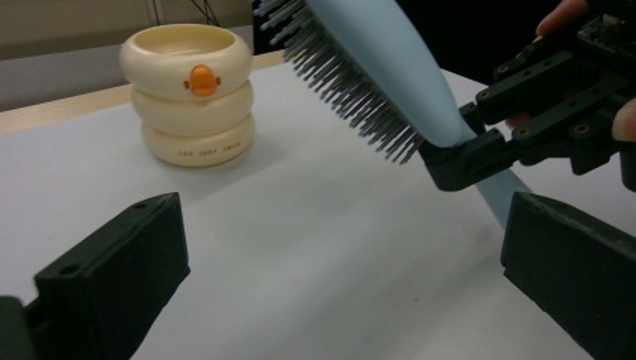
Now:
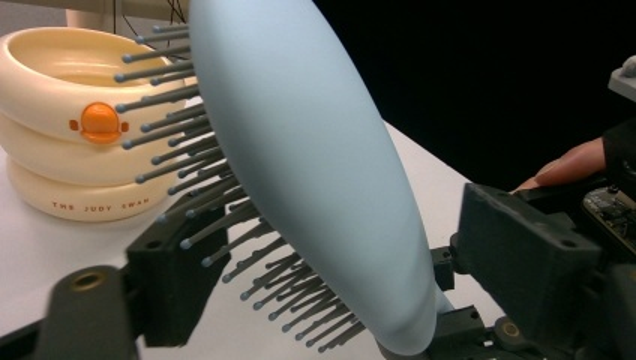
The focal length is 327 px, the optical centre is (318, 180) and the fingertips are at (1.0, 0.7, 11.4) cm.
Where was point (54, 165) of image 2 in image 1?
[176, 122]
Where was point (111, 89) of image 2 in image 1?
[205, 54]
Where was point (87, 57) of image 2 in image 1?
[178, 47]
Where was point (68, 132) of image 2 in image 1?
[183, 92]
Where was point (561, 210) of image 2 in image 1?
[562, 49]
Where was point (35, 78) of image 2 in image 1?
[156, 57]
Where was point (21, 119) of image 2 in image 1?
[151, 90]
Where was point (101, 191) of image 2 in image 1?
[208, 139]
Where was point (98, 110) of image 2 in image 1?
[200, 70]
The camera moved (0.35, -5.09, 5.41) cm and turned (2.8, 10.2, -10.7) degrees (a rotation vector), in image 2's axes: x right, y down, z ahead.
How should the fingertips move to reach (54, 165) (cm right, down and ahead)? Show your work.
Match in image 1: (176, 122)
Lens distortion: small
Without the rotation = (176, 122) rotated by (-2.8, -10.2, 10.7) degrees = (116, 100)
Shift in y = 100 - 165 = -65 px
Pixels from centre = 100 - 180 = -80 px
Depth = (focal length · move down - pixels from centre · move ahead) / shift = (327 · (-5.09) - (-80) · 5.41) / (-65) = (-1664.43 - (-432.8)) / (-65) = -1231.63 / (-65) = 18.9 cm
Right of the camera = (x - centre x) · depth / focal length = (54 - 318) · 18.9 / 327 = -15.3 cm
Down from the camera = (y - centre y) · depth / focal length = (165 - 180) · 18.9 / 327 = -0.9 cm
From the fingertips = (right, down, depth) - fingertips = (-15.3, -0.9, 18.9) - (1.0, 0.7, 11.4) = (-16.3, -1.6, 7.5) cm
Between the fingers? no
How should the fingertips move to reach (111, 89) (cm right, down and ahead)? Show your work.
Match in image 1: (205, 54)
Lens distortion: small
Without the rotation = (205, 54) rotated by (-2.8, -10.2, 10.7) degrees = (165, 38)
Shift in x = 165 - 111 = 54 px
Pixels from centre = 165 - 318 = -153 px
Depth = (focal length · move right - pixels from centre · move ahead) / shift = (327 · 0.35 - (-153) · 5.41) / 54 = (114.45 - (-827.73)) / 54 = 942.18 / 54 = 17.4 cm
Right of the camera = (x - centre x) · depth / focal length = (111 - 318) · 17.4 / 327 = -11.0 cm
Down from the camera = (y - centre y) · depth / focal length = (89 - 180) · 17.4 / 327 = -4.8 cm
From the fingertips = (right, down, depth) - fingertips = (-11.0, -4.8, 17.4) - (1.0, 0.7, 11.4) = (-12.0, -5.5, 6.0) cm
Between the fingers? no
